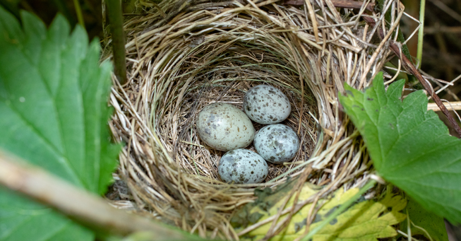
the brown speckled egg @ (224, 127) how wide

approximately 17 millimeters

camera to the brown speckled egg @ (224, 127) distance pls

approximately 127 millimeters

